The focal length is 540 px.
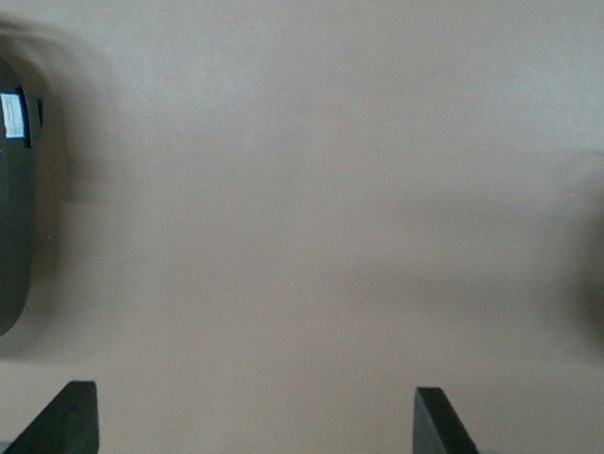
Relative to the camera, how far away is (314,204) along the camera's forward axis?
2.061 feet

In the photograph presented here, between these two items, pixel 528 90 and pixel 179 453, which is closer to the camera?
pixel 528 90

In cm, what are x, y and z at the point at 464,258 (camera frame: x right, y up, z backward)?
(19.0, -3.7, -63.6)

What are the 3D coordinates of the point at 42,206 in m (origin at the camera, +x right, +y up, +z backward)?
(-0.312, 0.025, -0.637)

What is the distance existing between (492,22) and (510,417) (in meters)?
0.47

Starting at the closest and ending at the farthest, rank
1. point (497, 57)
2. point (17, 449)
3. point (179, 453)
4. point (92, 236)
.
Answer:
point (17, 449) < point (497, 57) < point (92, 236) < point (179, 453)

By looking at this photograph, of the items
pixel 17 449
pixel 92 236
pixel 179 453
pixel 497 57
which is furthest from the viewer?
pixel 179 453

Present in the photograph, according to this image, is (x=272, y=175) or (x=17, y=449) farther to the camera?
(x=272, y=175)

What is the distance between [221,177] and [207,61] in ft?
0.43

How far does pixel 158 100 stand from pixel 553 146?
0.45 metres

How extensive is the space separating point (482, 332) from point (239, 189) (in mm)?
337

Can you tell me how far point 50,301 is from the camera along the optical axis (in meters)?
0.66

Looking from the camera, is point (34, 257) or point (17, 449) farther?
point (34, 257)

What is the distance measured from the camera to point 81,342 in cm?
67.0

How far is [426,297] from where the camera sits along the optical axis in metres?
0.65

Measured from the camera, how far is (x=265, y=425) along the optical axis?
684 mm

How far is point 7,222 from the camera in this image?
533 mm

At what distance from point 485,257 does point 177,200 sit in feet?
1.21

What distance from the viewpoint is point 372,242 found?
0.64m

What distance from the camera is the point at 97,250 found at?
646mm

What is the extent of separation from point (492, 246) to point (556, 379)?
0.19 m

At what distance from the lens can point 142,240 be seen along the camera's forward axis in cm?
64.2

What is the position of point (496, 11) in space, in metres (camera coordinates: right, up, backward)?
(0.212, 0.235, -0.583)
